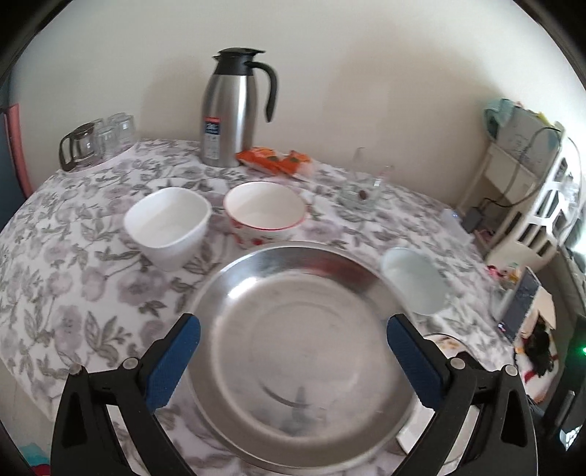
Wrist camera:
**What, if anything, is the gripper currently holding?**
It appears to be holding nothing.

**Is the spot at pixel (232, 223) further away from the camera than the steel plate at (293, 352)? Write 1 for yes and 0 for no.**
1

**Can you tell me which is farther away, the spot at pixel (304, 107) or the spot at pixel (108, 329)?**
the spot at pixel (304, 107)

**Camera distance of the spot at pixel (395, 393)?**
6.7in

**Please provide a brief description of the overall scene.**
A table covered with a floral-patterned cloth holds a large, shallow metal basin, several white bowls, a steel flask with a black handle, some glassware and an orange packet. A white piece of furniture with various items and cables on it stands to the right. Two dark gripper fingers extend into view from the lower part of the image.

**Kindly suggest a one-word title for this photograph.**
Tableware

